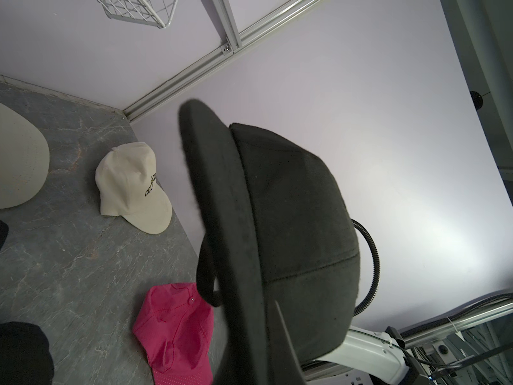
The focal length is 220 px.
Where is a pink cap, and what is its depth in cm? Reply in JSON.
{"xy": [174, 324], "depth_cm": 45.2}
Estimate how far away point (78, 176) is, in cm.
41.1
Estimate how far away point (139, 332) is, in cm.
37.3
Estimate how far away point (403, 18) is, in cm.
60.6
